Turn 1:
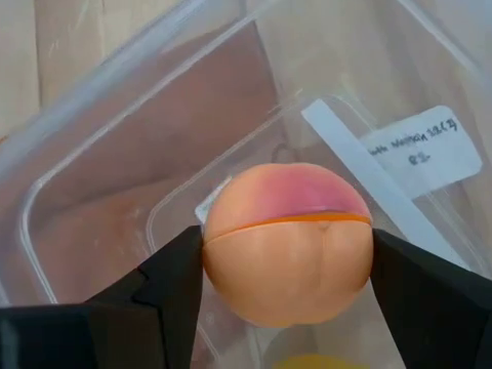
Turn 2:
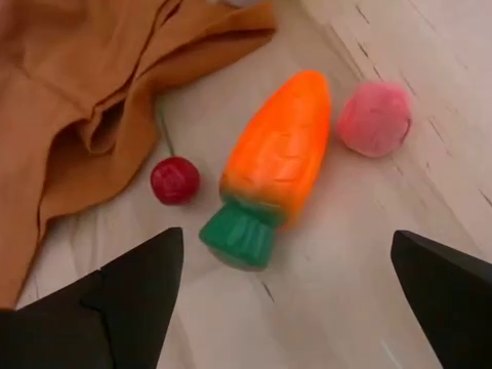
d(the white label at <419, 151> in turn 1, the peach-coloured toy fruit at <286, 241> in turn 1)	0.102 m
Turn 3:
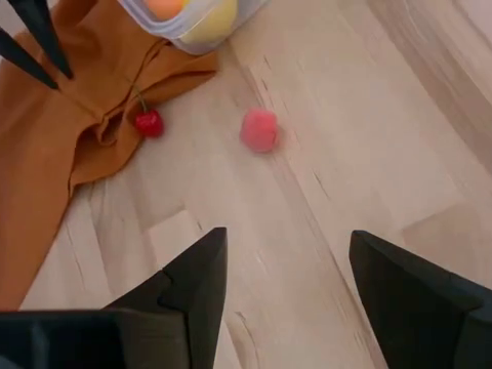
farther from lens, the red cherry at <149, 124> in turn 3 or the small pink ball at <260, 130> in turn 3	the red cherry
